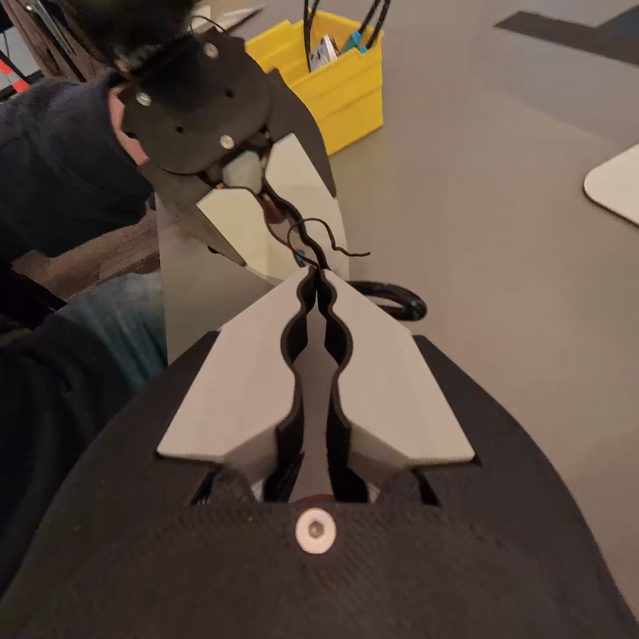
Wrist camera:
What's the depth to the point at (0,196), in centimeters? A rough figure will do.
~25 cm
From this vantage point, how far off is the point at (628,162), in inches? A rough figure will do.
~11 in
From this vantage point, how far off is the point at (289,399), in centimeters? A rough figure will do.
~8 cm
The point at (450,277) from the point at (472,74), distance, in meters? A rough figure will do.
~0.34 m
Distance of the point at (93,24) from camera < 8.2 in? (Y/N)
Y
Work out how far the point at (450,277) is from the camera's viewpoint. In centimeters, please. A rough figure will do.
~28 cm
